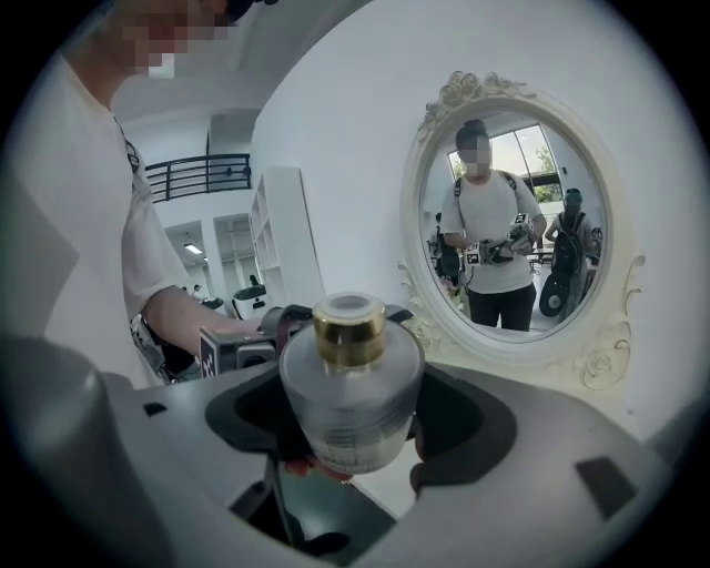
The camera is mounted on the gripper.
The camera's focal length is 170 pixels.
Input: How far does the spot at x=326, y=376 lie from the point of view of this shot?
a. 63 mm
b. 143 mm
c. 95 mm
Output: a
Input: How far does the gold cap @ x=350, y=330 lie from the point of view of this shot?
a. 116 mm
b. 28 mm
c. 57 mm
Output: c
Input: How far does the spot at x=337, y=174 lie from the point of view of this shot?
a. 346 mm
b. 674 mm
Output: b
